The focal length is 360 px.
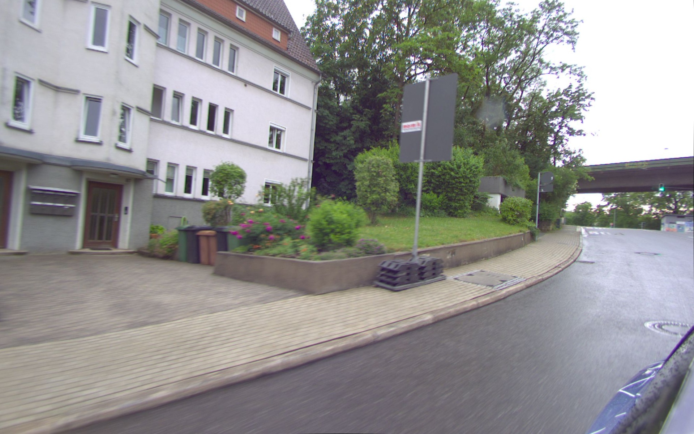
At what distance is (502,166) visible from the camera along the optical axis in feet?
65.7

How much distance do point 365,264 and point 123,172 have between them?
9.05 metres

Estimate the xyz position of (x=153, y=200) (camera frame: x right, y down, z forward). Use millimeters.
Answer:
(-7640, -477, 14547)

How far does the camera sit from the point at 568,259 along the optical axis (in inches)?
441

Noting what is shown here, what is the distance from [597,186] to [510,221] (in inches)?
2202

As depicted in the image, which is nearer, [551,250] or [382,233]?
[382,233]

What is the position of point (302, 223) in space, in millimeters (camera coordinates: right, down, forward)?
(-976, 250, 8783)

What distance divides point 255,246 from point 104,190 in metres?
7.25

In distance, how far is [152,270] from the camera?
8.53 m

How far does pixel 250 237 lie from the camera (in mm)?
8024

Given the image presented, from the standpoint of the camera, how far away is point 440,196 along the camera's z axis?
669 inches

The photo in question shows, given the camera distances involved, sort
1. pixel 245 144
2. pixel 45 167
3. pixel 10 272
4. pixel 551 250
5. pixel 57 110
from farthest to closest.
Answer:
pixel 245 144 → pixel 551 250 → pixel 57 110 → pixel 45 167 → pixel 10 272

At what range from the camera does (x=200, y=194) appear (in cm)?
1607

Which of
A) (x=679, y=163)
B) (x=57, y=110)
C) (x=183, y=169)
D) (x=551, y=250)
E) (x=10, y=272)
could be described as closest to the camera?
(x=10, y=272)

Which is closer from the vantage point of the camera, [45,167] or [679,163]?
[45,167]

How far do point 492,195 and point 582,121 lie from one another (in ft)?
92.2

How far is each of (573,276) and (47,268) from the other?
12.6 m

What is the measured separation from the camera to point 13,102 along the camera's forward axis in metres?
12.5

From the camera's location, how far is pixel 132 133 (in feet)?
42.4

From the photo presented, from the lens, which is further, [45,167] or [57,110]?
[57,110]

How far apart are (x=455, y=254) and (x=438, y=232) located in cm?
142

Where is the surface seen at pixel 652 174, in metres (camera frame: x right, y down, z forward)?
(42.90, -5.05, 49.64)

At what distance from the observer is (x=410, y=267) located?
266 inches
